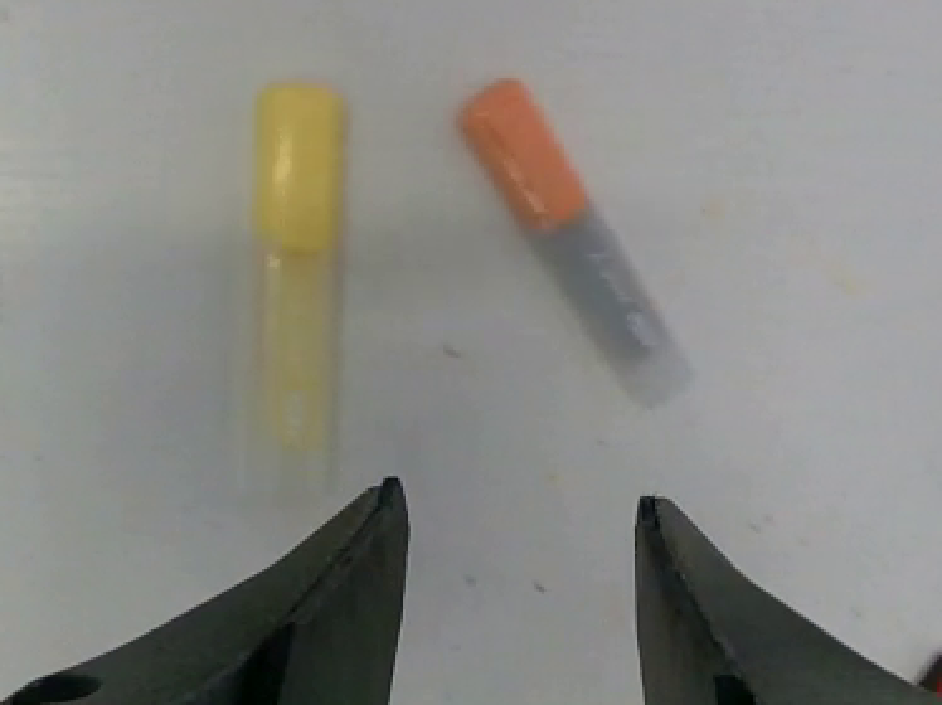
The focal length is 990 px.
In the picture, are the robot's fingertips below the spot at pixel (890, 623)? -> no
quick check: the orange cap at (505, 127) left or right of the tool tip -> left
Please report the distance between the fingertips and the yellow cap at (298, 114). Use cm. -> 16.5cm
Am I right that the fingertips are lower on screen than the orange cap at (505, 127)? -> yes
